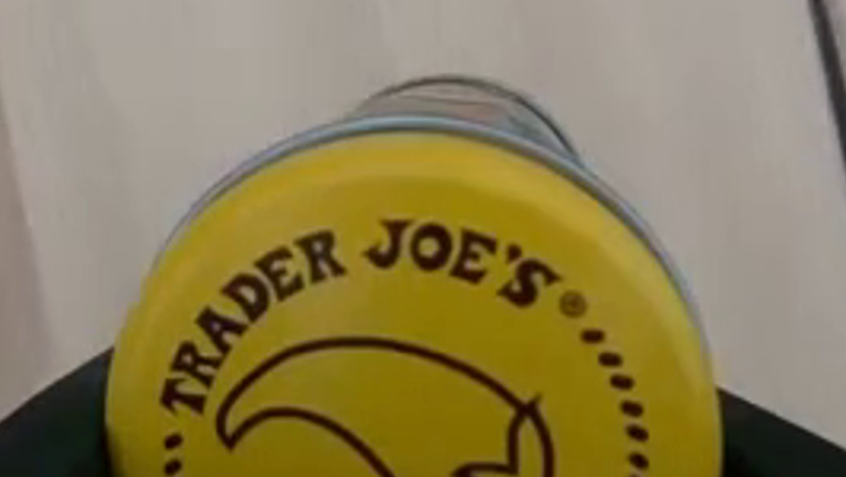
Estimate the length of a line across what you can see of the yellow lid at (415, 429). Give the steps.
Physical size: about 4.7 cm
Edge pixels: (109, 429), (717, 429)
Size in pixels = 717 - 109 = 608 px
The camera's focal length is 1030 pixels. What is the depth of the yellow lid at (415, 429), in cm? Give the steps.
Depth = focal length * physical size / size in pixels = 1030 * 4.7 / 608 = 8.0 cm
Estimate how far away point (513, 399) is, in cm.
7.6
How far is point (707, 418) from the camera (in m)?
0.077
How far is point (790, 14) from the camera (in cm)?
24.8
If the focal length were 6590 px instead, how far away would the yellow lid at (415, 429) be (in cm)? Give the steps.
Depth = focal length * physical size / size in pixels = 6590 * 4.7 / 608 = 50.9 cm
